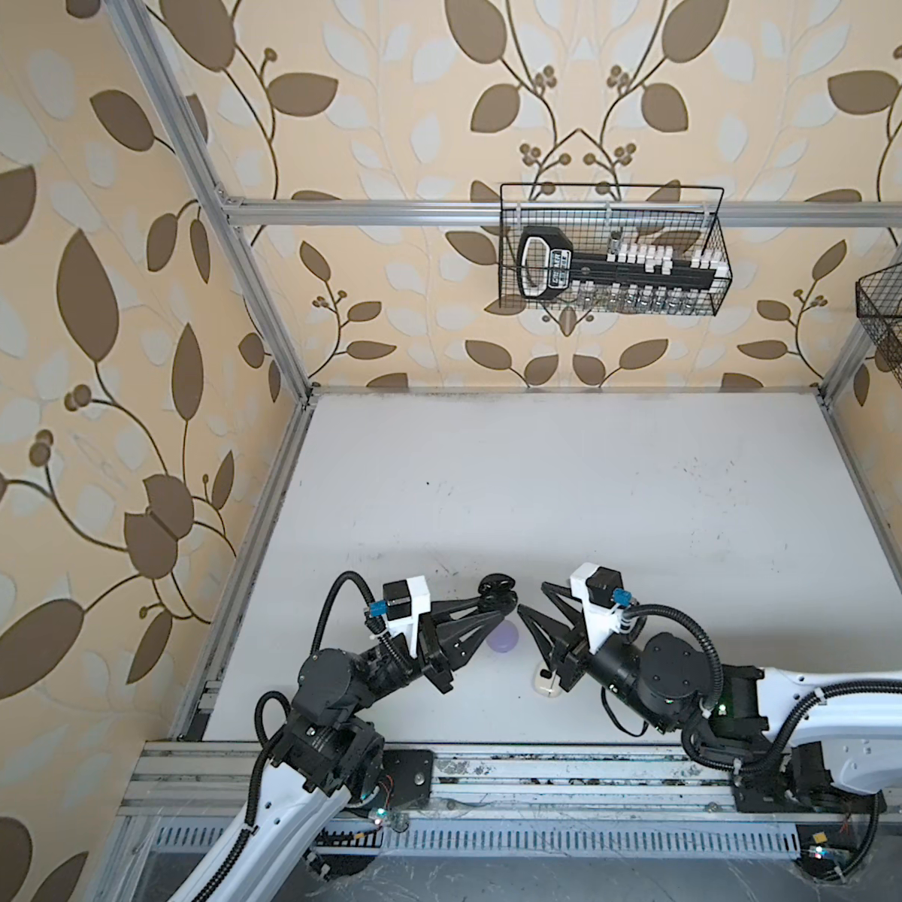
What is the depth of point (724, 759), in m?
0.536
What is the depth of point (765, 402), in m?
1.230
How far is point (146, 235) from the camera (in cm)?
78.8
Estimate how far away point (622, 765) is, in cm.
77.0
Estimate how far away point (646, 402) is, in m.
1.214
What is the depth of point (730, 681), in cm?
56.4
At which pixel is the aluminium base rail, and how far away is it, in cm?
(609, 783), 76.1 cm
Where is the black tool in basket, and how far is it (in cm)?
(547, 267), 85.1 cm
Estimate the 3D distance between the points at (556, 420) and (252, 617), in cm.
70.6
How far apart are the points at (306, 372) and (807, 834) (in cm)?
121.0
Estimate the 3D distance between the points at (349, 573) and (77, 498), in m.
0.339
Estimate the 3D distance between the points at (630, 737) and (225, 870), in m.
0.414
